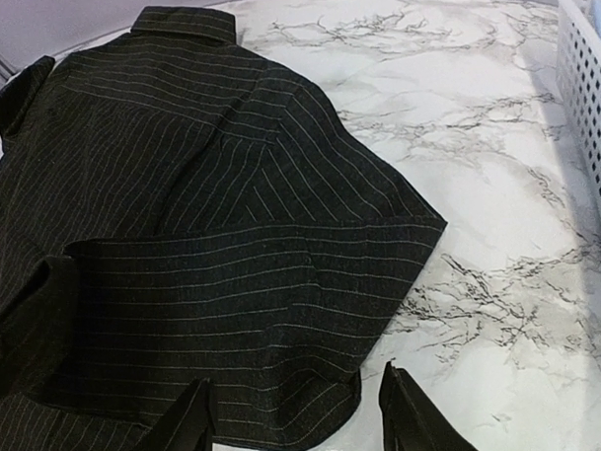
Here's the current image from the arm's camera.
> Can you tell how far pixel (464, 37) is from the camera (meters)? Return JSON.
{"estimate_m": 0.285}
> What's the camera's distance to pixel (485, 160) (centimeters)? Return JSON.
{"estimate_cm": 23.2}
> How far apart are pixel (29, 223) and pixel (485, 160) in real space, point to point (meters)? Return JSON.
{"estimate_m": 0.447}
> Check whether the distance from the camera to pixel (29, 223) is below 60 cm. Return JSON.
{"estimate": true}
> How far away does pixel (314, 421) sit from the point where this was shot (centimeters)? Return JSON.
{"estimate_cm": 16.7}
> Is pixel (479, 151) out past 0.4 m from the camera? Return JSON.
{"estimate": false}
